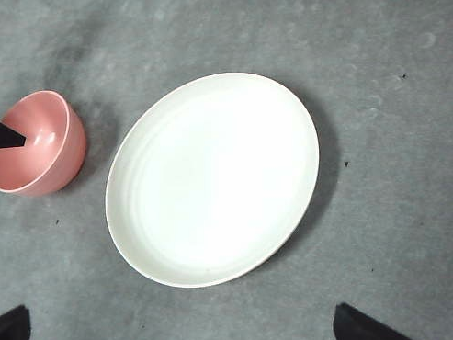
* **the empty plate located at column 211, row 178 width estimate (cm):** 19.9
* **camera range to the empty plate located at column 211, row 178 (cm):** 37.3
